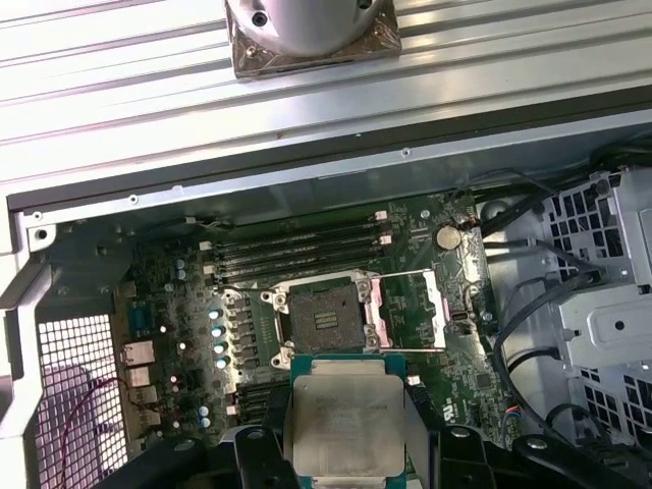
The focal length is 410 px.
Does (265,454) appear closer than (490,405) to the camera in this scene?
Yes

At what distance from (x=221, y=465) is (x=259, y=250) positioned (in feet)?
0.820

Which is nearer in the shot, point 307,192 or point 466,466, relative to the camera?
point 466,466

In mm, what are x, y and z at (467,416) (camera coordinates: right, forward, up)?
(119, 333, -139)

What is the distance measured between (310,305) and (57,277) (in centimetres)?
18.2

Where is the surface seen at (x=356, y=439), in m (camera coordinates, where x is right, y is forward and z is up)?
(0.013, 0.155, -0.073)

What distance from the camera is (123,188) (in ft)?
0.660

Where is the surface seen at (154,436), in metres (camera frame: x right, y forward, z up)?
(-0.136, 0.323, -0.151)

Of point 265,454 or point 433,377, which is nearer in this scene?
point 265,454

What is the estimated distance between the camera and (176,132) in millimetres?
381

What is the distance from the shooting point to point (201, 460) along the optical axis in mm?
102

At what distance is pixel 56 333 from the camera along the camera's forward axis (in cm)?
25.0

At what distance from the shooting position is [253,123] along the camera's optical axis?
14.96 inches

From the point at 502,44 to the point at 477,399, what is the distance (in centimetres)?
32.6

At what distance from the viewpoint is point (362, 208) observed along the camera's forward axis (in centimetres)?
34.6

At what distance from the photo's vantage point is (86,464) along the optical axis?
0.256 meters

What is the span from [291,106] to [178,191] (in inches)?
8.34

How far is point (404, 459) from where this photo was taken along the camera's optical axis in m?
0.155

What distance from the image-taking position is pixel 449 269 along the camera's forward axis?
13.50 inches

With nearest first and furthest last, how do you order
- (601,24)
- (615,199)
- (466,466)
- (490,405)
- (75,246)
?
(466,466) < (75,246) < (615,199) < (490,405) < (601,24)

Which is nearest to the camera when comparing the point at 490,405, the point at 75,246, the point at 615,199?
the point at 75,246

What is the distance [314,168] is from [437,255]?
7.13 inches

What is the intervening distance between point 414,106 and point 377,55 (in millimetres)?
59
